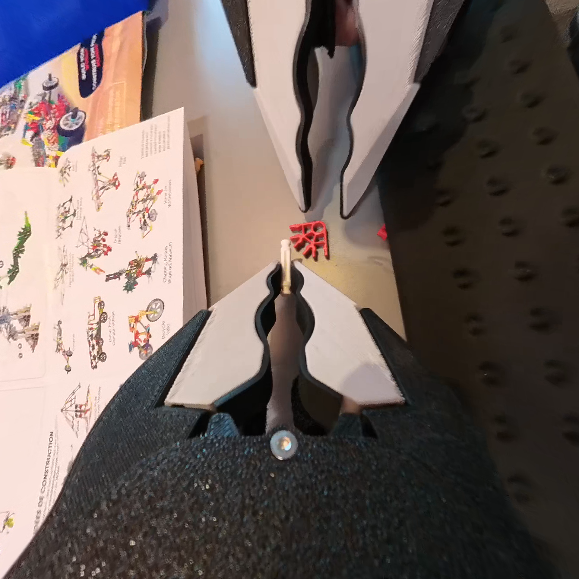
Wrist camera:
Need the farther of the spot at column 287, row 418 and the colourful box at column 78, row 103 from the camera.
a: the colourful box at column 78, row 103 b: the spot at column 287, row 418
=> a
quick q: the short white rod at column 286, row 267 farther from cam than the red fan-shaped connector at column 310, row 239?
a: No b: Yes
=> a
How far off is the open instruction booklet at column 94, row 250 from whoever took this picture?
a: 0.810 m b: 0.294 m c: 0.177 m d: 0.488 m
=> c
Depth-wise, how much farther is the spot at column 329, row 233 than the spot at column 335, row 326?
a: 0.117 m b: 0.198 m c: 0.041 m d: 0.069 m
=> d
